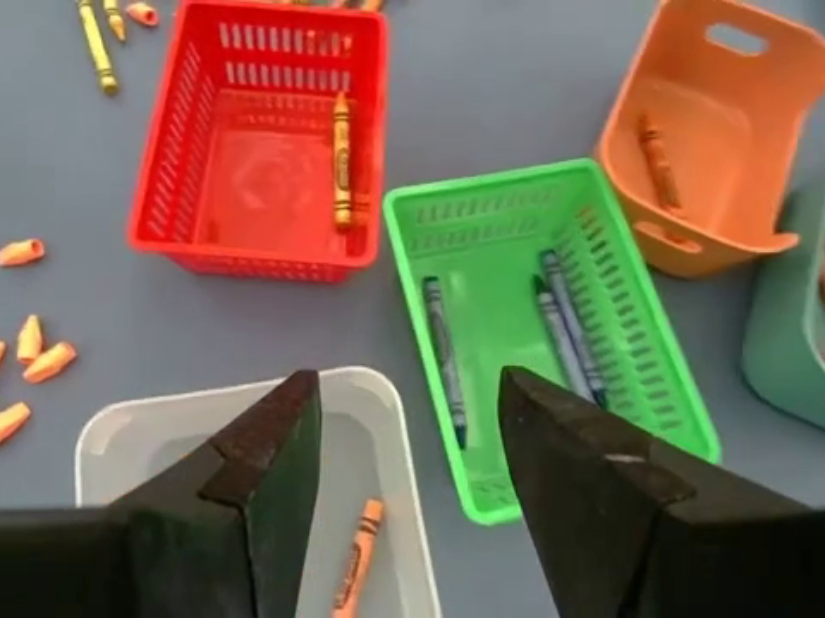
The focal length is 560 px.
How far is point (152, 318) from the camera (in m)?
0.296
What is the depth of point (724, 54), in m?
0.333
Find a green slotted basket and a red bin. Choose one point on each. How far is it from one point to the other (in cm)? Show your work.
Green slotted basket: at (473, 225), depth: about 29.5 cm
Red bin: at (232, 206), depth: about 31.9 cm
Offset across the image: about 13.3 cm
Depth offset = 31.9 - 29.5 = 2.4 cm
Total distance = sqrt(offset across the image^2 + depth offset^2) = sqrt(13.3^2 + 2.4^2) = 13.5 cm
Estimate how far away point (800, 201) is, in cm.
29.4
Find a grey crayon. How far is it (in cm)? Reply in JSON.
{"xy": [432, 289], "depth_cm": 30.1}
